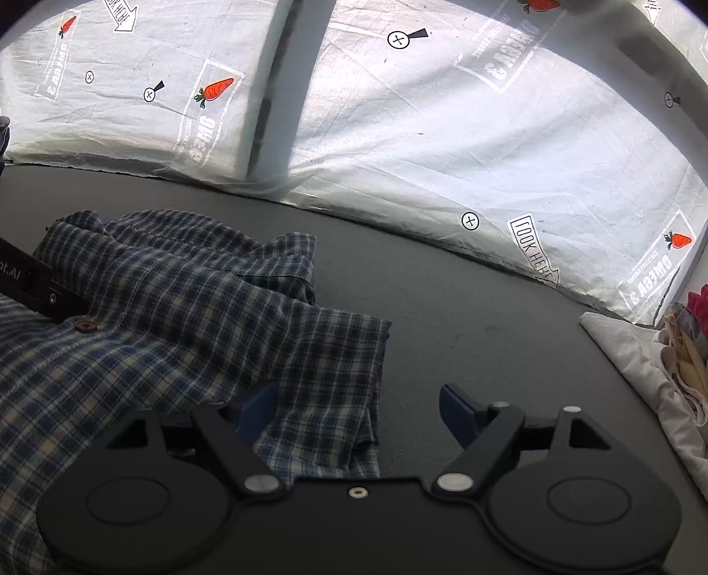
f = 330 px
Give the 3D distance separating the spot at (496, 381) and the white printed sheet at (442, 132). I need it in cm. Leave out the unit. 34.0
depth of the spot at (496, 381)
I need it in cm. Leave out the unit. 24.1
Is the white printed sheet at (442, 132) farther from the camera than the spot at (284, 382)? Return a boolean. True
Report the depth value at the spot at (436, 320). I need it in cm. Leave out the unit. 29.4
